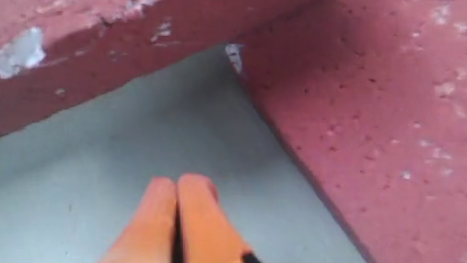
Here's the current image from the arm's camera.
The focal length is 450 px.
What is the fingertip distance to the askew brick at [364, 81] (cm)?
Around 7.1 cm.
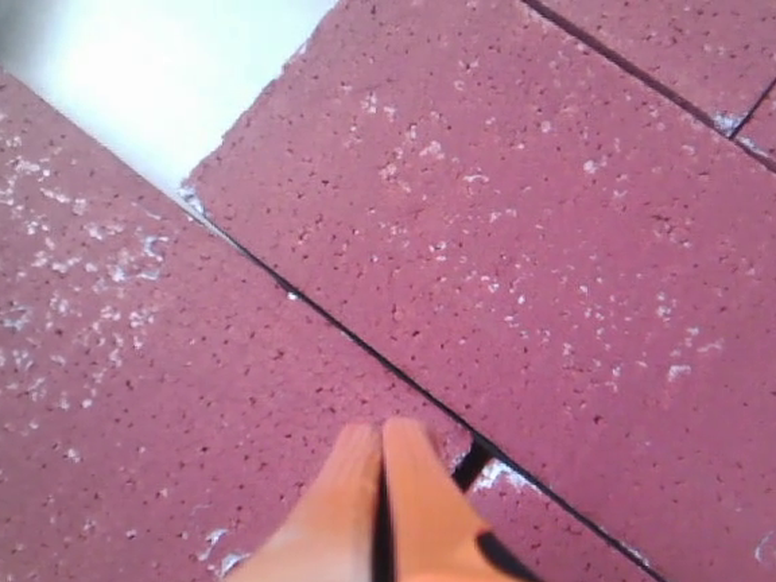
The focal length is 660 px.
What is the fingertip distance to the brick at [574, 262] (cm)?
Around 10.9 cm.
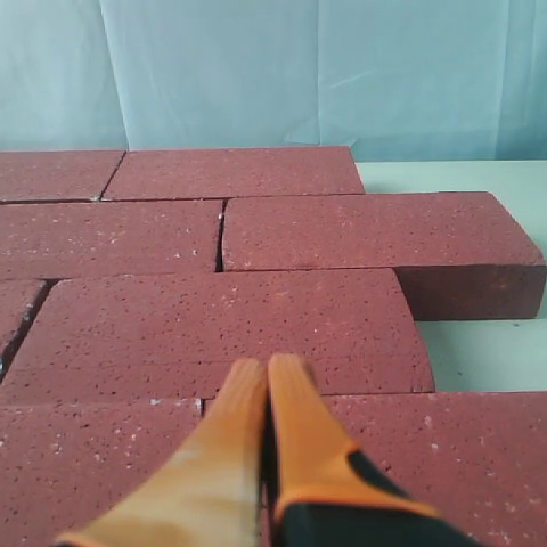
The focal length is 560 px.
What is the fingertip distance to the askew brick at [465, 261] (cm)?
Around 32.1 cm.
